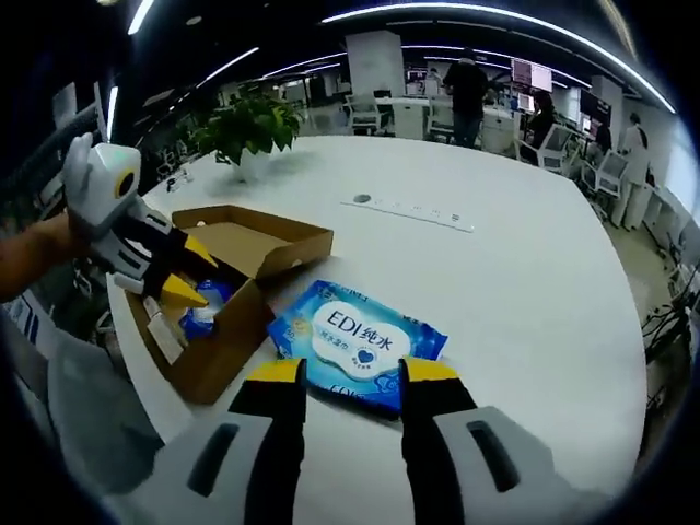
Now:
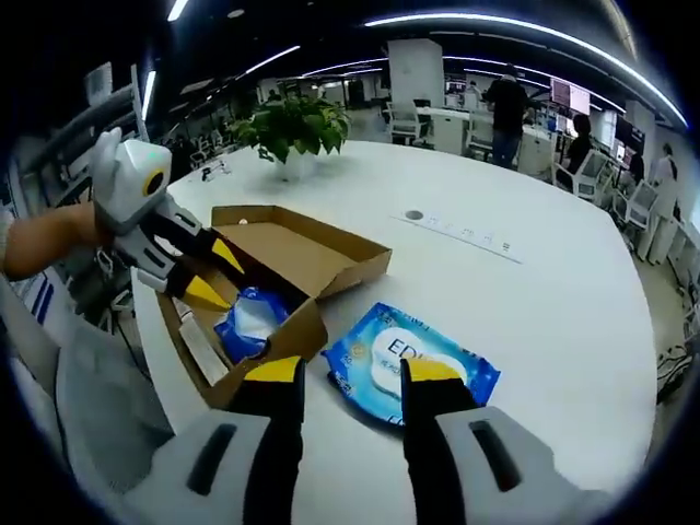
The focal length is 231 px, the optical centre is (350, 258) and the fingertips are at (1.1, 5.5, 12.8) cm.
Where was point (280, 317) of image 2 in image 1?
[229, 302]
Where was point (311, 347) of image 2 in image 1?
[260, 327]
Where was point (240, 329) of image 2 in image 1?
[197, 317]
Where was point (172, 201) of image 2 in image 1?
[143, 204]
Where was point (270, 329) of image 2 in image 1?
[216, 312]
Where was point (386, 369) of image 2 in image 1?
[326, 340]
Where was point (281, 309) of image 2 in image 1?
[230, 294]
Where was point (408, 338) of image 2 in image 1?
[347, 310]
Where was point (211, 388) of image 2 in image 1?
[170, 367]
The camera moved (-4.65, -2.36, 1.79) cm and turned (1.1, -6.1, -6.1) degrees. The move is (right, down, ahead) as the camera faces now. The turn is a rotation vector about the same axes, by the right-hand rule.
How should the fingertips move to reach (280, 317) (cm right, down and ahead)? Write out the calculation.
Same point in image 1: (229, 302)
Lens distortion: too large to triangulate
Estimated depth ~ 25.5 cm
Right of the camera ~ -8.2 cm
Down from the camera ~ 7.0 cm
From the fingertips = (right, down, depth) - fingertips = (-8.2, 7.0, 25.5) - (1.1, 5.5, 12.8) = (-9.3, 1.5, 12.7) cm
Between the fingers? no
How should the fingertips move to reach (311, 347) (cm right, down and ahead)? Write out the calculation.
Same point in image 1: (260, 327)
Lens distortion: too large to triangulate
Estimated depth ~ 25.1 cm
Right of the camera ~ -4.6 cm
Down from the camera ~ 10.3 cm
From the fingertips = (right, down, depth) - fingertips = (-4.6, 10.3, 25.1) - (1.1, 5.5, 12.8) = (-5.7, 4.8, 12.3) cm
Between the fingers? no
